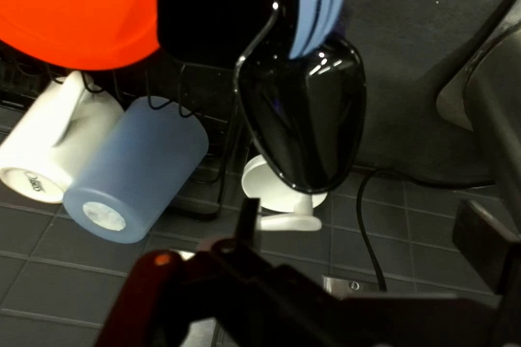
Estimate the physical length of the white cup located at (51, 144) from the picture. Give it in millimeters. Reply in plain English.
Roughly 109 mm.
What's the depth of the orange dish located at (75, 33) in this frame in millimeters? Reply in plain English.
The depth is 252 mm.
need width of the white cup located at (51, 144)
Give it in millimeters. Reply in plain English.
I'd say 69 mm.
Range to the white cup located at (51, 144) in millimeters? Reply in plain English.
Somewhere near 291 mm.
Measure the blue fork located at (317, 24) to the big black spoon located at (305, 126), straight line. Give it in millimeters. Reply in plain English.
Somewhere around 38 mm.
